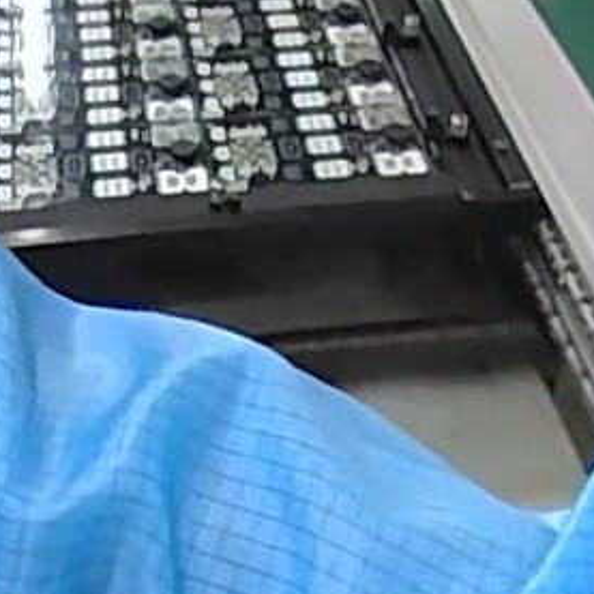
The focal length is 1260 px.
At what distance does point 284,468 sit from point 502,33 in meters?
0.463

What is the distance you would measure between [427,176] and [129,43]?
18.2cm

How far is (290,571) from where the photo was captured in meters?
0.248

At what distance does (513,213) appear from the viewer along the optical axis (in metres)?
0.565

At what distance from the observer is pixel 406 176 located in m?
0.577

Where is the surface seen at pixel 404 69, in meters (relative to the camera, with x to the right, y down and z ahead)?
(0.055, -0.116, 0.643)

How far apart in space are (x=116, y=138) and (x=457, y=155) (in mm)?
160

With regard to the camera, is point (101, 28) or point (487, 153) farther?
point (101, 28)

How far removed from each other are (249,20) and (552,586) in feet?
1.630

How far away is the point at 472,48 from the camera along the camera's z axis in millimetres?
652

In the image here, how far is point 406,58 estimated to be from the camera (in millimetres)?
650

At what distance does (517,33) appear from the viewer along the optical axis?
26.40 inches

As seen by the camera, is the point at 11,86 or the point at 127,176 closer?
the point at 127,176

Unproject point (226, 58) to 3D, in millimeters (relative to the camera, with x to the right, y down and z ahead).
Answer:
(-37, -123, 649)

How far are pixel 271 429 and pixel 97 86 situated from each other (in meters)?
0.400

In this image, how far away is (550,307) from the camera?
0.562m

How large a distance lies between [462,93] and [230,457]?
40.0cm

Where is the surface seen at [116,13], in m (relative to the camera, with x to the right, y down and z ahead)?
(-0.099, -0.156, 0.687)

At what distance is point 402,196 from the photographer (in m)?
0.572

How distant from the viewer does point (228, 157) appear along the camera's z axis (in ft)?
1.904

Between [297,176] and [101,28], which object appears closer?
[297,176]
